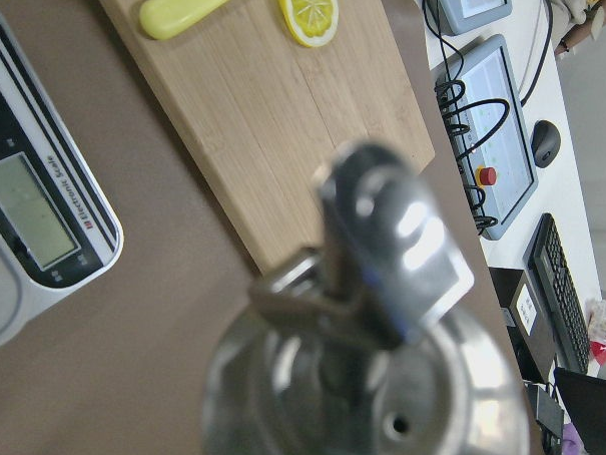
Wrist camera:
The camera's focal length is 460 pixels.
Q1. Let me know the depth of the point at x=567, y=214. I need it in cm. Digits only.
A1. 110.0

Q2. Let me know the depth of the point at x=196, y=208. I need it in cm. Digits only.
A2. 30.7

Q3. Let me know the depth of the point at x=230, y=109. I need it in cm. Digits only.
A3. 30.5

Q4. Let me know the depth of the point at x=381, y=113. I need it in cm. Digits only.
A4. 41.4

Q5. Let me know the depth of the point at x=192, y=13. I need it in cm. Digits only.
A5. 27.6

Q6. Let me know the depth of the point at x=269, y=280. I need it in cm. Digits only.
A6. 19.2

